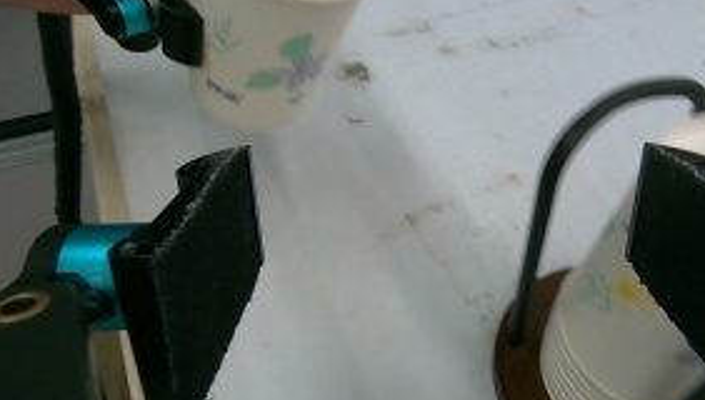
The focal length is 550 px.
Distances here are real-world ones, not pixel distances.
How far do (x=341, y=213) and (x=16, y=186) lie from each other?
1218mm

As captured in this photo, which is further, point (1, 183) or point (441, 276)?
point (1, 183)

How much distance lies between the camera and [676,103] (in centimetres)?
35.7

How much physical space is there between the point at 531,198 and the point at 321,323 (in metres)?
0.140

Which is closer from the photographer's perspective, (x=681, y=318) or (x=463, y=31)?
(x=681, y=318)

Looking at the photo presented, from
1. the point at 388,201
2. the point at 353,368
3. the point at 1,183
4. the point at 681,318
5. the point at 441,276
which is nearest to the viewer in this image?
the point at 681,318

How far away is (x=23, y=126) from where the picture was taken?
141.2cm

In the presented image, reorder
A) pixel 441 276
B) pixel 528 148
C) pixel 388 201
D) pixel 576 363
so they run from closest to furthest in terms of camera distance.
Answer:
pixel 576 363, pixel 441 276, pixel 388 201, pixel 528 148

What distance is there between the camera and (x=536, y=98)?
37.0 cm

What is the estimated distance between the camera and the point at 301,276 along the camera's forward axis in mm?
280

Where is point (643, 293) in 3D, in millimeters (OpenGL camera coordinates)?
(84, -27, -148)

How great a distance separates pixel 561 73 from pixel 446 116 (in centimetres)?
10.2

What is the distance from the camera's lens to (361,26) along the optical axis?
0.448 metres

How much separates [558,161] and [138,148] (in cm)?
28.1

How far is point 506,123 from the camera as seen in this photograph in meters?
0.352

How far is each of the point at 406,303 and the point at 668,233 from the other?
179 mm

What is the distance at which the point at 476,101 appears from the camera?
37.1 centimetres

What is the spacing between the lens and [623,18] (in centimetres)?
43.7

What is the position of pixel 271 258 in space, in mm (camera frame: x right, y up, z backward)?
(-42, -31, -290)

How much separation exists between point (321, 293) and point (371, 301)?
0.083ft

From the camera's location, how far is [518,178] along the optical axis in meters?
0.318

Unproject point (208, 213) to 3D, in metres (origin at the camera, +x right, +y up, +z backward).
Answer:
(-0.022, -0.002, -0.088)
